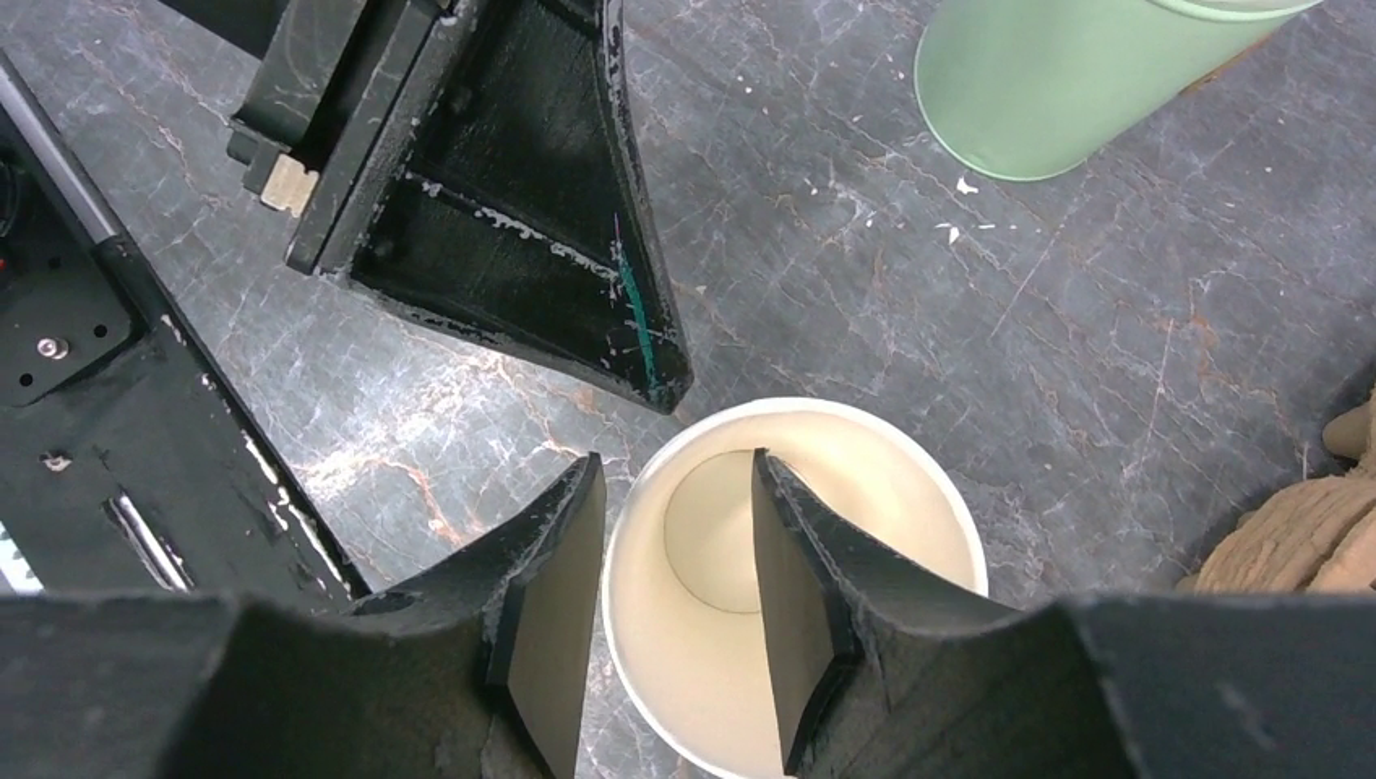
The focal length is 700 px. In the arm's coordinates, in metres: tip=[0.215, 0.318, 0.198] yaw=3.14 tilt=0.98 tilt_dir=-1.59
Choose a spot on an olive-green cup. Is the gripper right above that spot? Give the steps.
Olive-green cup: pixel (1044, 72)
Spot straight below the gripper: (672, 464)
Offset right in the picture ~ 0.143 m
Offset up in the picture ~ 0.151 m
Picture right, in the arm's axes = (cos(yaw), sin(yaw)) = (cos(3.14), sin(3.14)) = (-1.000, 0.002)
Picture up, in the arm's axes = (-sin(yaw), cos(yaw)) = (-0.002, -1.000)
Move = offset right * picture right + offset up * picture up = 0.143 * (-1.000, 0.002) + 0.151 * (-0.002, -1.000) = (-0.143, -0.151) m
New position = tip + move = (0.215, 0.318) + (-0.143, -0.151) = (0.072, 0.167) m
Distance to move = sqrt((-0.143)**2 + (-0.151)**2) = 0.208 m
Lined up (within 0.02 m)? 0.208 >= 0.02, so no
